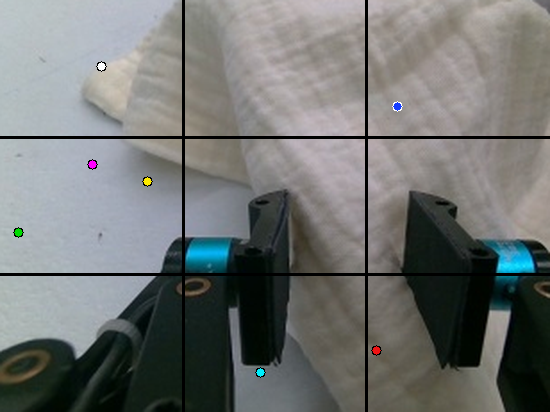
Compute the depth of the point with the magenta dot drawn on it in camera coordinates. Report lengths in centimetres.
I'd say 17.3cm.
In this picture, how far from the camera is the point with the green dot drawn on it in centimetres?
Around 15.6cm.
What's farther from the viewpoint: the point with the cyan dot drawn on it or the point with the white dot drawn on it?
The more distant is the point with the white dot drawn on it.
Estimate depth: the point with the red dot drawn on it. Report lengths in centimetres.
I'd say 9.7cm.
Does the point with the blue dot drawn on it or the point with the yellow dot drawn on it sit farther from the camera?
That would be the point with the yellow dot drawn on it.
